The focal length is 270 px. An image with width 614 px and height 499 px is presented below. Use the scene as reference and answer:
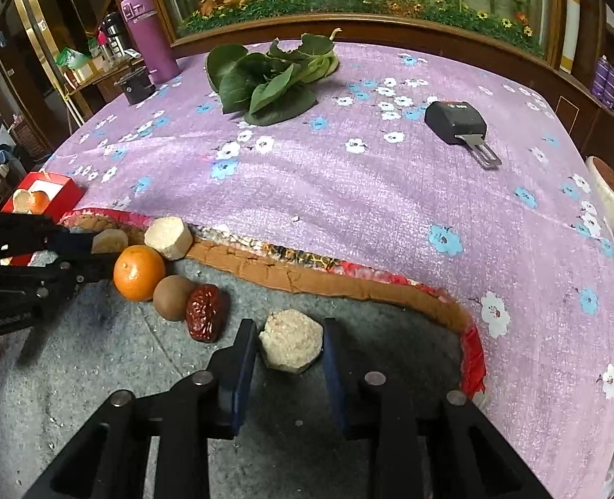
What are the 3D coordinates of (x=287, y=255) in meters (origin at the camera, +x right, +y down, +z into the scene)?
(-0.011, 0.003, 0.148)

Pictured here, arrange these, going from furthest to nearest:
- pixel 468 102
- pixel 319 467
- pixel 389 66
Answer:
pixel 389 66 > pixel 468 102 > pixel 319 467

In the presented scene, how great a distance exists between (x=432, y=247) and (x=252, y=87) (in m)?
0.233

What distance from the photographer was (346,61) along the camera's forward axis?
0.337 m

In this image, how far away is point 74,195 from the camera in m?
0.227

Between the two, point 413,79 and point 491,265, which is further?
point 413,79

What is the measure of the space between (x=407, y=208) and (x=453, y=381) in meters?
0.110

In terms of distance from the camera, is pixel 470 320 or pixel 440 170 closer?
pixel 470 320

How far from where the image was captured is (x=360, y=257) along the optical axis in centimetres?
14.8

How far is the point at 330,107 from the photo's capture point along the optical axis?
0.256m

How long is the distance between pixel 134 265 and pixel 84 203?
0.625 ft

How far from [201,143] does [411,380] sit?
0.854 feet

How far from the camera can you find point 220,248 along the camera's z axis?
155 millimetres

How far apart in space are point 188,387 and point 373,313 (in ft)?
0.279

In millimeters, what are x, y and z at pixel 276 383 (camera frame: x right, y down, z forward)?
(-13, 62, 115)

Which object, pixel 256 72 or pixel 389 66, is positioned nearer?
pixel 256 72

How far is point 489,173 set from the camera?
18.4 centimetres

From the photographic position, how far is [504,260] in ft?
0.461

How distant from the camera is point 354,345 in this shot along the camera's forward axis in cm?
11.9

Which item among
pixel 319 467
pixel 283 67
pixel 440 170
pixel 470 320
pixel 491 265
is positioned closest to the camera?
pixel 319 467

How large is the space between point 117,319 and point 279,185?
0.146 metres

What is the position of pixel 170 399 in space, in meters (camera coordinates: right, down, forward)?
(-0.038, 0.042, 0.061)

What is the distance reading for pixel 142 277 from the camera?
0.129m
